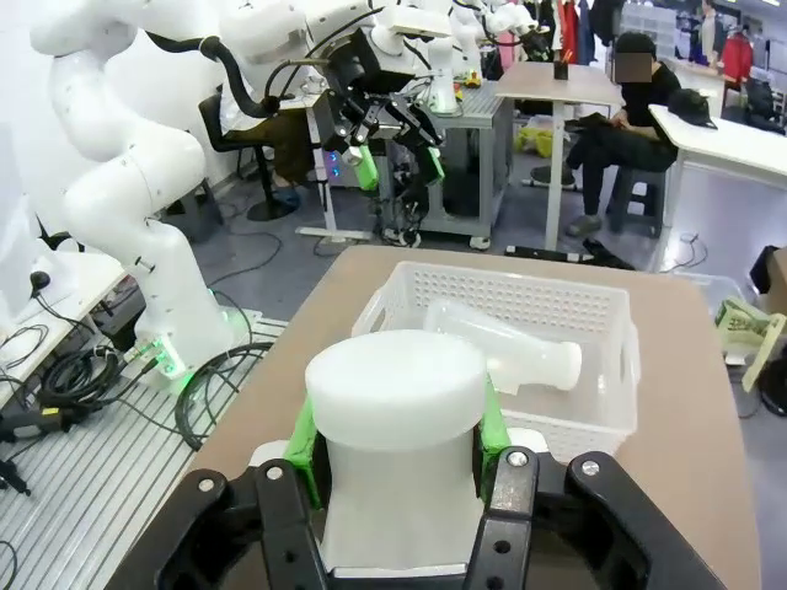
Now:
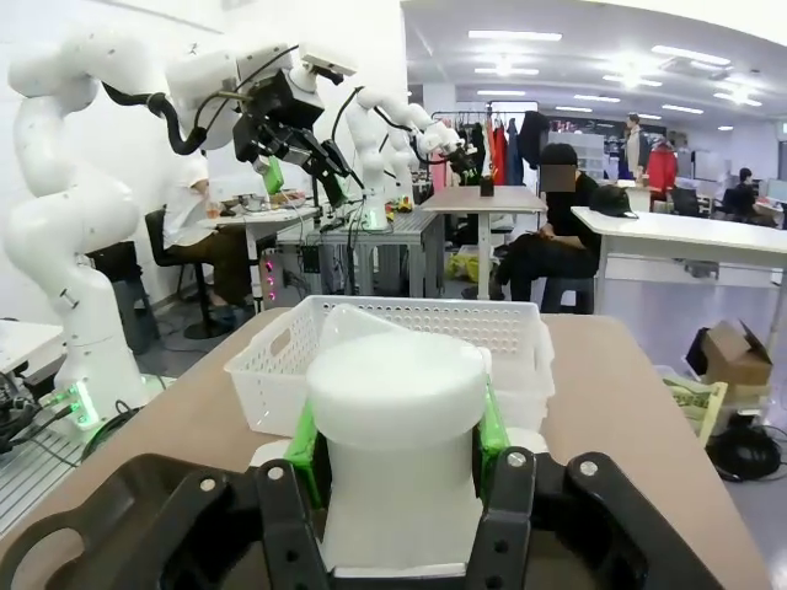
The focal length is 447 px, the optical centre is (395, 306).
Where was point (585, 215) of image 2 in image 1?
[664, 119]
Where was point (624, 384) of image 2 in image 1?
[695, 378]
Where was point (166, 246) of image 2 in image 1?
[224, 132]
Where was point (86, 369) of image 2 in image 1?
[169, 324]
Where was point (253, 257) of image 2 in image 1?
[316, 140]
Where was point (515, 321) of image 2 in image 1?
[605, 305]
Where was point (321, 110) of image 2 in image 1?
[412, 74]
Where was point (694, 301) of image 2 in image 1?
[762, 204]
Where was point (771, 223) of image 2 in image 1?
out of view
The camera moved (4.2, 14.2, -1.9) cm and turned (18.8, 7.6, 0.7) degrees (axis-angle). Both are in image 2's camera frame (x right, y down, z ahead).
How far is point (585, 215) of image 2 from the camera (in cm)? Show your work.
Match in image 1: (664, 119)
Lens distortion: too large to triangulate
Depth by eye ≈ 157.6 cm
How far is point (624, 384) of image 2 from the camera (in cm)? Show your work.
Match in image 1: (695, 378)
Lens distortion: too large to triangulate
Depth by eye ≈ 46.1 cm
